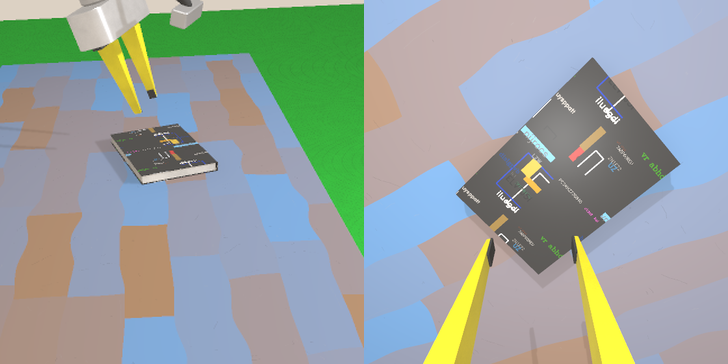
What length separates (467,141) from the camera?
210mm

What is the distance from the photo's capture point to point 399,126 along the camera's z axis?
8.32 inches

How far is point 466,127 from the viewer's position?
0.680 feet

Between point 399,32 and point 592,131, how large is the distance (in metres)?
0.19

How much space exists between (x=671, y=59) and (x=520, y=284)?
0.863ft

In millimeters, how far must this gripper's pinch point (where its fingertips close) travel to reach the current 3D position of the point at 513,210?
64

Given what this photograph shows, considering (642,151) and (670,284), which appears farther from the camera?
(670,284)

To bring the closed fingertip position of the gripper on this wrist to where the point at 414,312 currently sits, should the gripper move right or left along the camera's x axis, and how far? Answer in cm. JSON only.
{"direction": "left", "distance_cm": 15.0}

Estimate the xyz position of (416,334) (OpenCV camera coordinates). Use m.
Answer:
(-0.162, 0.191, 0.273)

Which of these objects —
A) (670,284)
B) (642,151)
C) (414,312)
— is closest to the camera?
(642,151)

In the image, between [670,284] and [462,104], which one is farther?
[670,284]

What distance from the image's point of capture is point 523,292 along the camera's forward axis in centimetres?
24.7

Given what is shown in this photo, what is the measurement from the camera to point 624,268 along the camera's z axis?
0.761 feet

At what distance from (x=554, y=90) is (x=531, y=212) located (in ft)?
0.37

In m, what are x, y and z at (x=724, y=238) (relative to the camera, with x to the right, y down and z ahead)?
(0.178, 0.057, 0.217)

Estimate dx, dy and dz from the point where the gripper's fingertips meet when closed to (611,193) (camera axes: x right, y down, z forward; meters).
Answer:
(0.069, -0.032, 0.047)

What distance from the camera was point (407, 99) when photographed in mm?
205

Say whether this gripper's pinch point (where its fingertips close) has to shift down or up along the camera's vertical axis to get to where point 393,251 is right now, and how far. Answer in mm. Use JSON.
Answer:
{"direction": "down", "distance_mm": 37}

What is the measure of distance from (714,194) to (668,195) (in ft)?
0.14

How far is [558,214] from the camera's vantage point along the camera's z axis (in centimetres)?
20.7

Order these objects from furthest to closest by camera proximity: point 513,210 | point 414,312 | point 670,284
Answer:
point 414,312 > point 670,284 > point 513,210

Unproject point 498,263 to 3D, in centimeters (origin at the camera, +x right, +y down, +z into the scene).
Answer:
(-5.3, 9.1, 24.1)

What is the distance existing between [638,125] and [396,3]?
231 millimetres

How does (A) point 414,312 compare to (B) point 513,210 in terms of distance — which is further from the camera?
(A) point 414,312

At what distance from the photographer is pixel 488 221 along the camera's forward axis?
0.700 feet

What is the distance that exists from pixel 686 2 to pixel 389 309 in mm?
435

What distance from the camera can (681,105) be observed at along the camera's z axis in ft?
0.62
